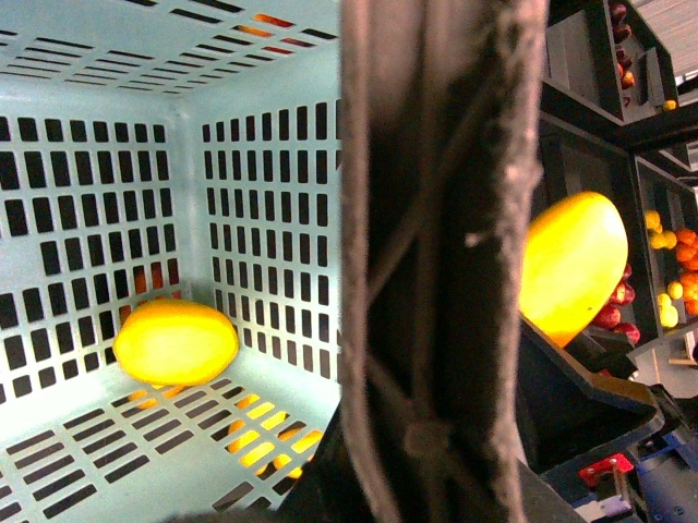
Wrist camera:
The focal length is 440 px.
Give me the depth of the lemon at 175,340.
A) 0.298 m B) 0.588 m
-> A)
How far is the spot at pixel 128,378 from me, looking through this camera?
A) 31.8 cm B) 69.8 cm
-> A)
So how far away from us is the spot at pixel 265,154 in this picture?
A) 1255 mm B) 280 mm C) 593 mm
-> B)
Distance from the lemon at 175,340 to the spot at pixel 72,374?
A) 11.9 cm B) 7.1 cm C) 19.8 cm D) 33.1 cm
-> B)
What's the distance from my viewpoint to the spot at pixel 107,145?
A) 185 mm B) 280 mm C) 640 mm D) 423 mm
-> B)
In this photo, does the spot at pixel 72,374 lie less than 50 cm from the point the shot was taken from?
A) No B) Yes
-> B)
